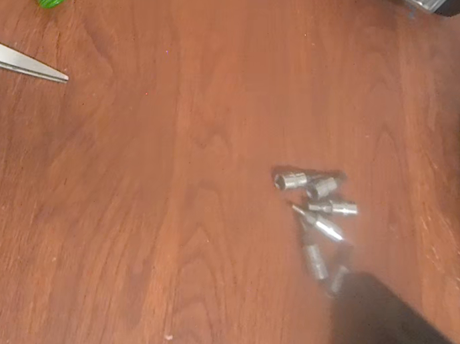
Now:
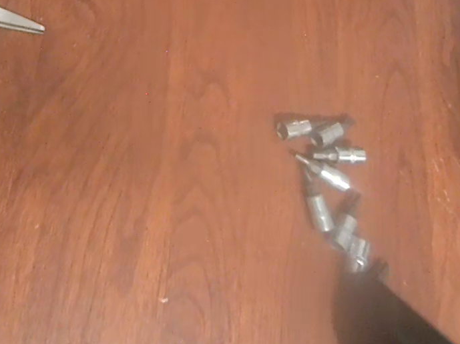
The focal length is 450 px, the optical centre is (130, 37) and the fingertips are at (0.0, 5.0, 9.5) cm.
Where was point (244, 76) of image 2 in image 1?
[245, 130]
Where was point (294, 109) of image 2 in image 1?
[290, 162]
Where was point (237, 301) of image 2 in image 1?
[237, 343]
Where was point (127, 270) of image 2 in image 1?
[135, 306]
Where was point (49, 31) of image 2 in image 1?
[72, 81]
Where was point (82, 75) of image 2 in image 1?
[100, 121]
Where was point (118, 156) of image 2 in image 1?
[129, 197]
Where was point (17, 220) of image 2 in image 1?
[37, 252]
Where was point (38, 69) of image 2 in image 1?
[61, 114]
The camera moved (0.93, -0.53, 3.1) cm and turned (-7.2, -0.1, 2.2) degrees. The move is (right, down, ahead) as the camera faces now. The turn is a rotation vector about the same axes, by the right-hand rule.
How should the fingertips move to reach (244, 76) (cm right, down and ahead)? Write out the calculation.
Same point in image 1: (245, 130)
Lens distortion: small
With the camera's turn undone = (245, 130) rotated by (7.2, 0.1, -2.2) degrees = (246, 68)
Parallax in y = 68 - 76 = -8 px, too small to triangulate
Estimated depth ≈ 27.1 cm
Right of the camera ≈ 6.9 cm
Down from the camera ≈ 2.2 cm
Offset = (right, down, depth) - fingertips = (6.9, 2.2, 27.1) - (0.0, 5.0, 9.5) = (6.9, -2.8, 17.6) cm
If I closed now, would that point be between the fingertips? no
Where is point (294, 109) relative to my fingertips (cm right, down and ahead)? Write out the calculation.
Same point in image 1: (290, 162)
Lens distortion: small, but non-square pixels can throw off triangulation
Estimated depth ≈ 27.4 cm
Right of the camera ≈ 10.0 cm
Down from the camera ≈ 4.1 cm
Offset = (right, down, depth) - fingertips = (10.0, 4.1, 27.4) - (0.0, 5.0, 9.5) = (10.0, -0.9, 17.9) cm
If I closed now, would that point be between the fingertips? no
